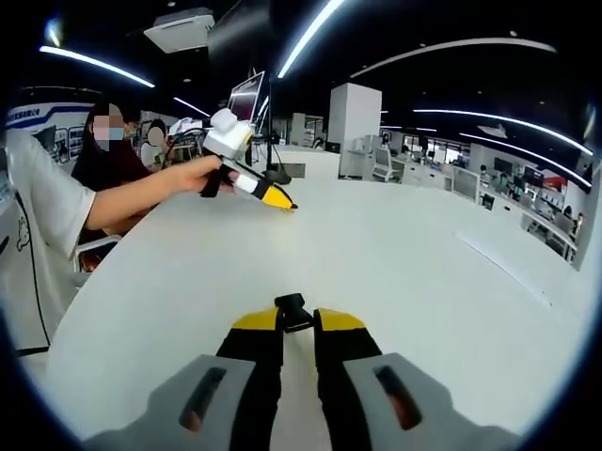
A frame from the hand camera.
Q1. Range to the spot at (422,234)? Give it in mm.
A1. roughly 294 millimeters

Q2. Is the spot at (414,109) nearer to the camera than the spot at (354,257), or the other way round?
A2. the spot at (354,257)

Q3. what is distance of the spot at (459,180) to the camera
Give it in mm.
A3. roughly 1709 millimeters

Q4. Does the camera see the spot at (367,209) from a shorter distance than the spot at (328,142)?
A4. yes

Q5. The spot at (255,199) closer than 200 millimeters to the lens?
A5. no

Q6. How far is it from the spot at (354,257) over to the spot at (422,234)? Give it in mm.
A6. roughly 165 millimeters

